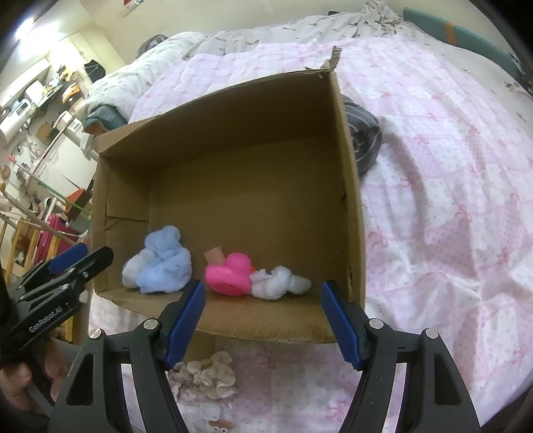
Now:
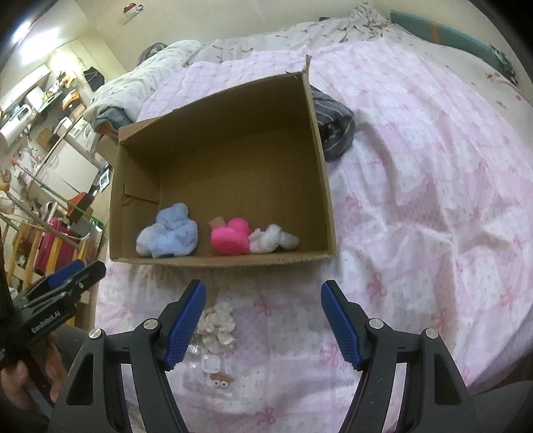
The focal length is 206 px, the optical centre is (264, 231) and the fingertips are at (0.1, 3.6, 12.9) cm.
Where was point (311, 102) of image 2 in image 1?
[343, 110]
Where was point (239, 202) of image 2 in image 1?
[241, 230]
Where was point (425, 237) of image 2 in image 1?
[455, 292]
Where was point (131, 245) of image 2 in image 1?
[117, 276]
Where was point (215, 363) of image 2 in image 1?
[214, 412]
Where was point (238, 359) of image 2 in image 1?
[238, 407]
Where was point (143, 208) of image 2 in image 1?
[130, 229]
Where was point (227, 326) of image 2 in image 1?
[226, 381]
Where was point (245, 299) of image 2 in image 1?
[246, 348]
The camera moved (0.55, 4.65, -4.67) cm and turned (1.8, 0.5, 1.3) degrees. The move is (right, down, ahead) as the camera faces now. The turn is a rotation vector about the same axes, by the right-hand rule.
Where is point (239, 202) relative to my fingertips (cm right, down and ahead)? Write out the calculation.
In image 1: (241, 230)
Lens distortion: small
Without the rotation = (241, 230) rotated by (-1.8, -0.5, -1.3) degrees = (239, 237)
Shift in y = 237 - 202 = 35 px
Pixels from centre = 237 - 231 = 6 px
Depth = (focal length * move down - pixels from centre * move ahead) / shift = (206 * 4.65 - 6 * (-4.67)) / 35 = (957.9 - (-28.02)) / 35 = 985.92 / 35 = 28.2 cm
Right of the camera ~ -3.6 cm
Down from the camera ~ -4.0 cm
From the fingertips = (right, down, depth) - fingertips = (-3.6, -4.0, 28.2) - (0.1, 3.6, 12.9) = (-3.7, -7.6, 15.3) cm
Would closing now pinch that exact spot? no
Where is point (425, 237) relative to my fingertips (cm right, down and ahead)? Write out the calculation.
In image 1: (455, 292)
Lens distortion: too large to triangulate
Depth ~ 16.5 cm
Right of the camera ~ 16.7 cm
Down from the camera ~ 0.7 cm
From the fingertips = (right, down, depth) - fingertips = (16.7, 0.7, 16.5) - (0.1, 3.6, 12.9) = (16.6, -2.9, 3.6) cm
Would closing now pinch that exact spot? no
